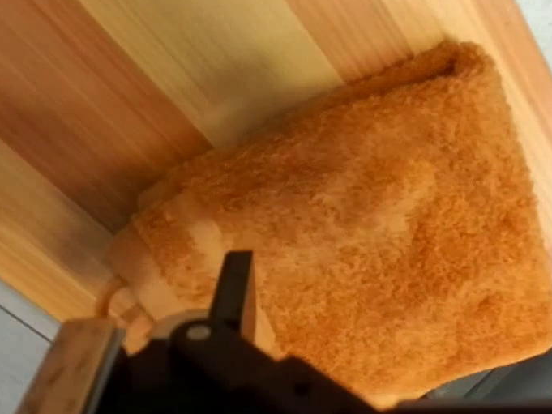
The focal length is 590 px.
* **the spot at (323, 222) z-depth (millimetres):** 236
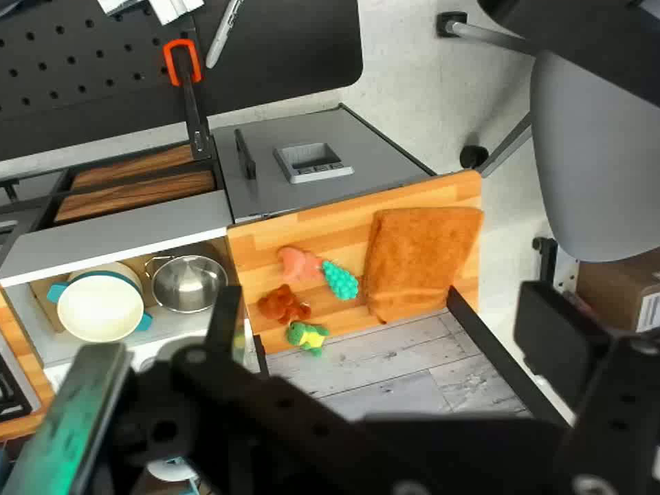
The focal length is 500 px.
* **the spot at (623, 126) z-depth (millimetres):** 884
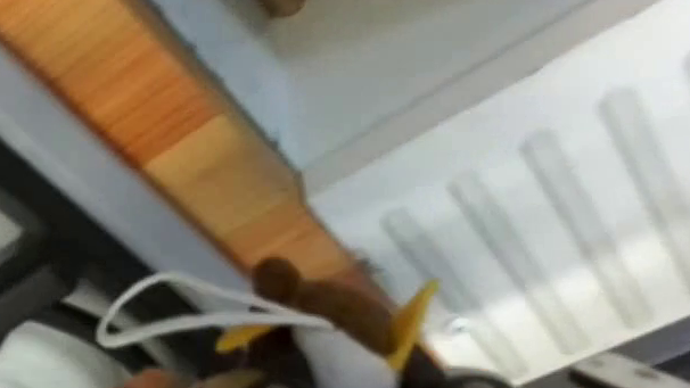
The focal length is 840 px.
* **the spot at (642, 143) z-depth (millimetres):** 212
